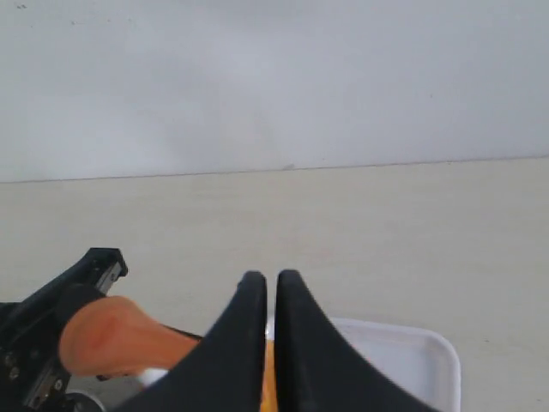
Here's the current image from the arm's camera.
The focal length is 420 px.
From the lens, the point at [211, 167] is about 71.3 centimetres away.
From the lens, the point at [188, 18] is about 52.3 centimetres away.
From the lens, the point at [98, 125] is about 72.6 centimetres away.
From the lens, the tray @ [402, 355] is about 40.1 centimetres away.
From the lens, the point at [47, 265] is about 68.4 centimetres away.
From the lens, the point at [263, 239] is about 56.8 centimetres away.
